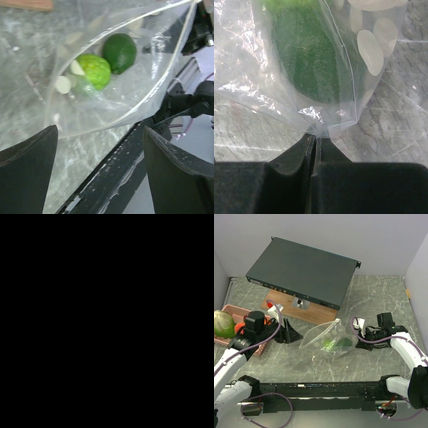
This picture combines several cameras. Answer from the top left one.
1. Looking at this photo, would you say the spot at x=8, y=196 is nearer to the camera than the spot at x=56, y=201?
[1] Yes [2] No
[1]
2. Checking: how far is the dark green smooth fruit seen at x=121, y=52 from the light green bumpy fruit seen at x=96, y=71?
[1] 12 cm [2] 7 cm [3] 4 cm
[2]
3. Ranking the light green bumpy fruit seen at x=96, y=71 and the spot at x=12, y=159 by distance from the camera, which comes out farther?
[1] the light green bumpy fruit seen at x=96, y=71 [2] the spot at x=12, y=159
[1]
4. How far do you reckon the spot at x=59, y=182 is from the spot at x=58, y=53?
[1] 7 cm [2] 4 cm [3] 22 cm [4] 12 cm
[3]
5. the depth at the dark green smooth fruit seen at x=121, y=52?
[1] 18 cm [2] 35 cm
[2]
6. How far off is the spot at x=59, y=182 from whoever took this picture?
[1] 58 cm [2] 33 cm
[2]
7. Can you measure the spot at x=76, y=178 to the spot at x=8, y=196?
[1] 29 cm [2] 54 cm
[1]
